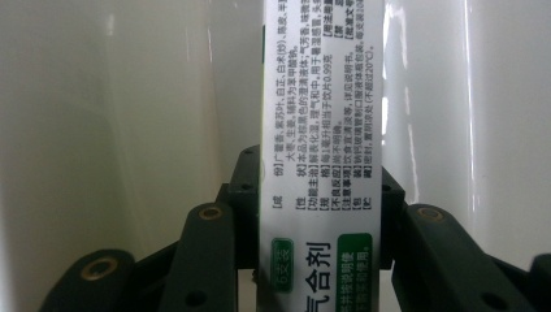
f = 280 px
What's the distance from my viewpoint to the spot at pixel x=148, y=291? Measure in centimeters. Format: JSON
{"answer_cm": 6.4}
Depth to the carton at pixel x=319, y=117, please. Measure in centimeters. Format: JSON
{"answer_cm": 7.0}
Is it the spot at pixel x=363, y=259 or the spot at pixel x=247, y=61 that's farther from the camera? Format: JSON
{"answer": "spot at pixel x=247, y=61"}
please estimate depth for the spot at pixel x=456, y=99
Measure in centimeters. Format: JSON
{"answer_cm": 16.7}
what's the gap in depth from the spot at pixel x=400, y=252 to the spot at pixel x=512, y=208
Measure in centimeters. Format: JSON
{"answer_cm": 9.5}
